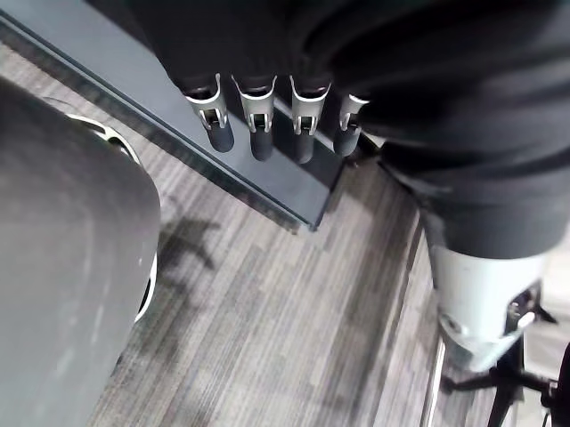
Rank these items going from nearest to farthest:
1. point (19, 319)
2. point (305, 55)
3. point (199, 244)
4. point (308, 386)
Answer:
point (305, 55) → point (19, 319) → point (199, 244) → point (308, 386)

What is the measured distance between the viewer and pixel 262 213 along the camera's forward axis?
0.715 meters

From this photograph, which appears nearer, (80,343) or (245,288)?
(80,343)

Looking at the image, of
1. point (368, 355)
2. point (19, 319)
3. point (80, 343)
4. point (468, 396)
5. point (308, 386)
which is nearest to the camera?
point (19, 319)

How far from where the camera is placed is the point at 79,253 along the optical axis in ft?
0.383

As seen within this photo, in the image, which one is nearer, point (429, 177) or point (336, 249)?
point (429, 177)

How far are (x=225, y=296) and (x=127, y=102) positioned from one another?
1.437 ft

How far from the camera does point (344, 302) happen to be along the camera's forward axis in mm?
816

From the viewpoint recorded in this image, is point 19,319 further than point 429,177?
Yes

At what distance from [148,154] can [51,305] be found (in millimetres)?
556

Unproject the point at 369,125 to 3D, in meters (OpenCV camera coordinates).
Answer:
(0.021, -0.026, 0.074)

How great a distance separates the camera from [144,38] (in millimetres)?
476

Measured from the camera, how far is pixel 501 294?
0.085 metres

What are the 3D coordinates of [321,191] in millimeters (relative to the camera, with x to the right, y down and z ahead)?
(68, -73, 650)

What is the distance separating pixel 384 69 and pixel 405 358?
106.0 centimetres

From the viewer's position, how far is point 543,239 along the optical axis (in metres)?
0.070

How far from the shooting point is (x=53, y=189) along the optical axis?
4.28 inches

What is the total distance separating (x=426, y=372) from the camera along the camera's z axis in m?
0.964

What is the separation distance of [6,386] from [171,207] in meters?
0.545

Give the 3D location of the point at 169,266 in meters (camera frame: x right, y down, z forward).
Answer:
(-0.267, 0.097, 0.586)

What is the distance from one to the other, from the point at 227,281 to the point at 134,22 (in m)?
0.535

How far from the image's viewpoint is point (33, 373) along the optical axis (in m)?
0.099

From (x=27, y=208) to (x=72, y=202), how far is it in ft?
0.057
